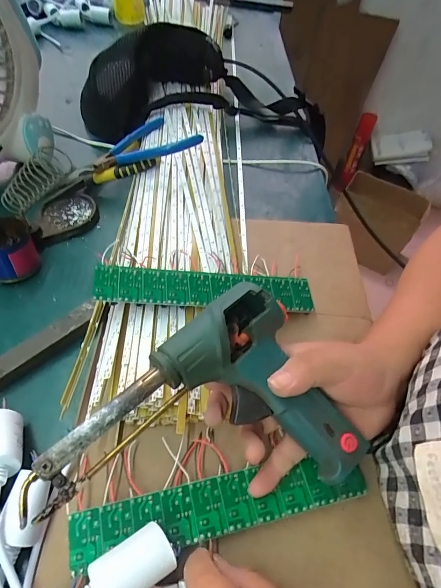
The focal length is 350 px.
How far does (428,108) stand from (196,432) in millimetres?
1222

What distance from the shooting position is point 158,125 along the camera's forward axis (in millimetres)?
483

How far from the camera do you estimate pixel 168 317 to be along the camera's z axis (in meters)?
0.308

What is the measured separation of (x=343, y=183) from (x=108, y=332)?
1.296m

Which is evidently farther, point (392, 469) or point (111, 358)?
point (111, 358)

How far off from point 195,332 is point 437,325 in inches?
7.46

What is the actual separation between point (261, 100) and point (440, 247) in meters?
0.357

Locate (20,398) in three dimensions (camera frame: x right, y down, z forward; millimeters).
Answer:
(-170, 89, 286)

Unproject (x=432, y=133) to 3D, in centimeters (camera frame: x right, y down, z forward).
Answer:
(67.4, -51.0, 116.0)

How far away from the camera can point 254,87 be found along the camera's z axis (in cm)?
53.9

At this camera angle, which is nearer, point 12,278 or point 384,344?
point 384,344

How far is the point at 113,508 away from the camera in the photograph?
0.228m

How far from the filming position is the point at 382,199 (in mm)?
1134

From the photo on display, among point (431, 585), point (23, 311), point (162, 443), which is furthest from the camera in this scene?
point (23, 311)

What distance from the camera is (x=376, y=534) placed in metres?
0.241

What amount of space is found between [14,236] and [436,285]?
16.08 inches

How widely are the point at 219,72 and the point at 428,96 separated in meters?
0.798

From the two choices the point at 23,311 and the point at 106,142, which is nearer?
the point at 23,311

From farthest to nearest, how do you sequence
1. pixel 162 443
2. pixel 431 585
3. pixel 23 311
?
pixel 23 311, pixel 162 443, pixel 431 585

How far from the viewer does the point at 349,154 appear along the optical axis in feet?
4.013

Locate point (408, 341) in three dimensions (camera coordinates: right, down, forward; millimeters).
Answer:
(142, 37, 268)

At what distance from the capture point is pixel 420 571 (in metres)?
0.183

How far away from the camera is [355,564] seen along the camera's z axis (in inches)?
8.96
